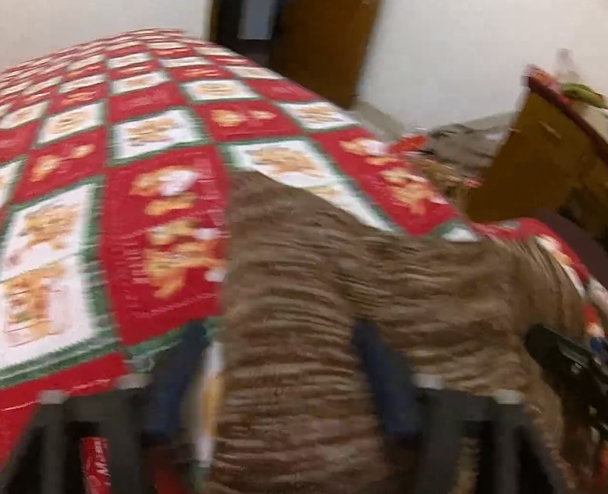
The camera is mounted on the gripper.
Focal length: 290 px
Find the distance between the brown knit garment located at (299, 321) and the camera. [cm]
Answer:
11.7 cm
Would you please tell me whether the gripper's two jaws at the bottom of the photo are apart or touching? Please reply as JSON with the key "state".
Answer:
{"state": "apart"}
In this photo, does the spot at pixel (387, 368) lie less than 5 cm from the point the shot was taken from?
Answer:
nope
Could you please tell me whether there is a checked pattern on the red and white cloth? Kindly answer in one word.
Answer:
Yes
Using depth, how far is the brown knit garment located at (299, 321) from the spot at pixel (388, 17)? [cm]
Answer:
219.2 cm
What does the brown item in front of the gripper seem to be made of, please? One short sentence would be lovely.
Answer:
It seems to be made of a soft, ribbed fabric.
